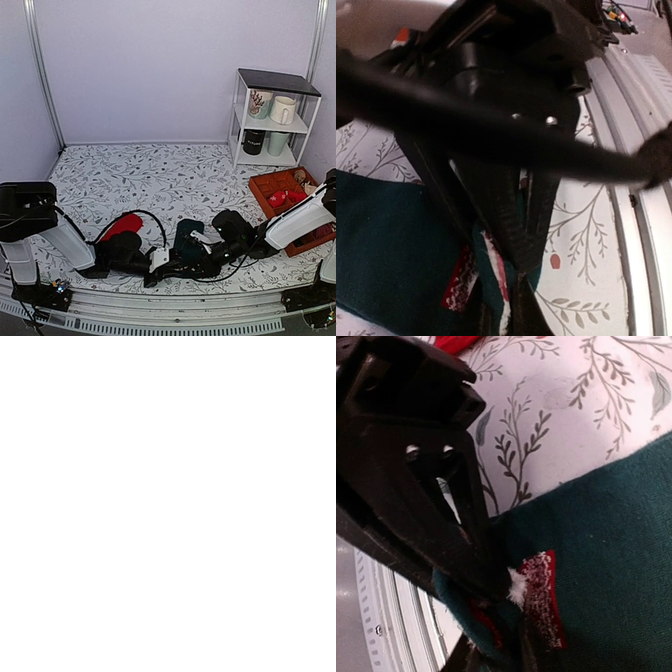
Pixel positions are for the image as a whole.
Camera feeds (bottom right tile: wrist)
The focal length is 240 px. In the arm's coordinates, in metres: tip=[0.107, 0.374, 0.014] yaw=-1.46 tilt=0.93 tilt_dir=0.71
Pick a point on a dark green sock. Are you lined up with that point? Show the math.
Dark green sock: at (637, 547)
Going straight down, the gripper lands at: (509, 621)
Gap right in the picture ≈ 0.056 m
Gap up in the picture ≈ 0.028 m
Picture right, in the arm's axes = (cos(yaw), sin(yaw)) = (cos(-1.46), sin(-1.46)) = (0.111, -0.994)
Picture up, in the arm's axes = (-sin(yaw), cos(yaw)) = (0.994, 0.111)
Move = gap right × picture right + gap up × picture up = 0.056 × (0.111, -0.994) + 0.028 × (0.994, 0.111) = (0.034, -0.053) m
Goal = tip + move = (0.107, 0.374) + (0.034, -0.053) = (0.141, 0.321) m
Distance to move = √(0.034² + (-0.053)²) = 0.063 m
Lined up (within 0.02 m)? 0.063 ≥ 0.02, so no
